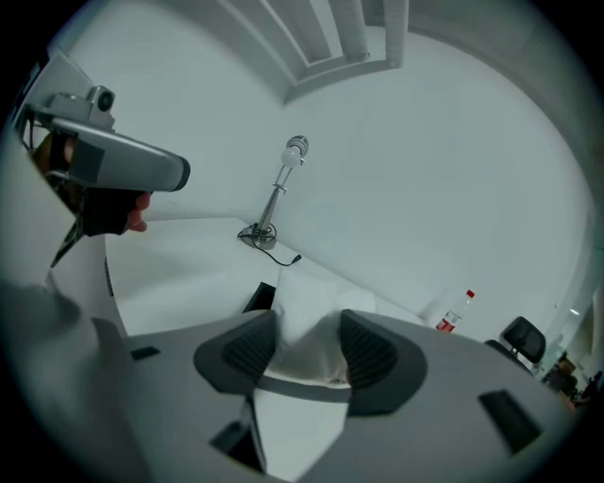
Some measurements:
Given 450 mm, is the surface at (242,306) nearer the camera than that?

Yes.

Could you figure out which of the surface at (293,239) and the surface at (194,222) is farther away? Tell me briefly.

Looks like the surface at (293,239).

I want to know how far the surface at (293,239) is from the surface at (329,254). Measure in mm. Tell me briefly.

184 mm or so.

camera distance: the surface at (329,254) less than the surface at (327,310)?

No.

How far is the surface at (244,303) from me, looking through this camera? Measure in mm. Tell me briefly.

286 mm from the camera.

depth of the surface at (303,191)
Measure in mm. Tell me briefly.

Around 628 mm.

